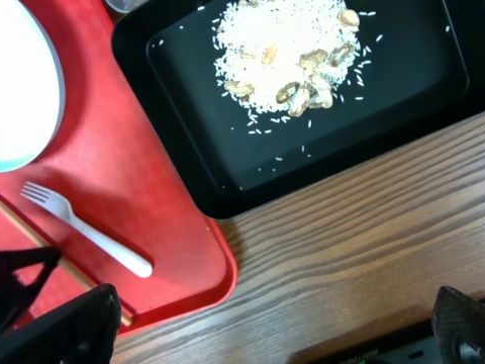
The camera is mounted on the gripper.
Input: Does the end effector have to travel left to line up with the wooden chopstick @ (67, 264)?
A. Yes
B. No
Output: A
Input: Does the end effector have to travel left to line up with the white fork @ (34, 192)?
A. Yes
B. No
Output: A
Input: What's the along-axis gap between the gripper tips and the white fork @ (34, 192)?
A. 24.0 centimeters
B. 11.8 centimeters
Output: A
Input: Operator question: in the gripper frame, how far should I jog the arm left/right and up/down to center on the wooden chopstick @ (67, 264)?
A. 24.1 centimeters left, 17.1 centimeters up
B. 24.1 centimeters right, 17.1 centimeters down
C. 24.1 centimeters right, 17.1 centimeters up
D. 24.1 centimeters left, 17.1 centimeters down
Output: D
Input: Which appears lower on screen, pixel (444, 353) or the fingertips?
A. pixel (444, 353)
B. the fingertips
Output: A
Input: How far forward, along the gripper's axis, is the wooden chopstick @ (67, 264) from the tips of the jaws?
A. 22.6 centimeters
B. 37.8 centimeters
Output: A
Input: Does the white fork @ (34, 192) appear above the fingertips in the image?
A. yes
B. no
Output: A
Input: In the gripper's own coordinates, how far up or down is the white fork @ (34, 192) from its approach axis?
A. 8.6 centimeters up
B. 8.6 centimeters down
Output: B
